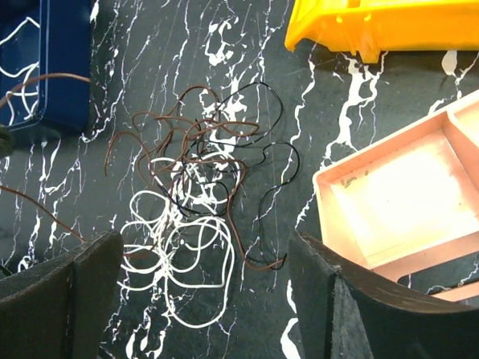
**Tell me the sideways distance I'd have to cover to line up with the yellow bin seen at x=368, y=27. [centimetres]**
Right by 9.3cm.

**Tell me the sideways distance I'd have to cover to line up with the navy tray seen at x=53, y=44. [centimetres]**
Left by 16.4cm.

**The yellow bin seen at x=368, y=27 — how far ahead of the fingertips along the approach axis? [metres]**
~0.116m.

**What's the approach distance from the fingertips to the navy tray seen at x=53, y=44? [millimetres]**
~275mm.

